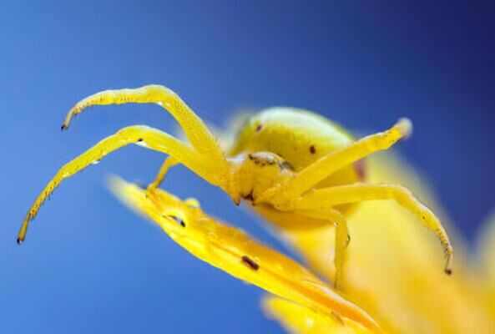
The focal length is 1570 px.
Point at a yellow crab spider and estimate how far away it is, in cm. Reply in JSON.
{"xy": [261, 165], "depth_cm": 7.8}
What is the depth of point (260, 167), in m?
0.078
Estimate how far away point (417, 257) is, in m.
0.102
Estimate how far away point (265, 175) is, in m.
0.078
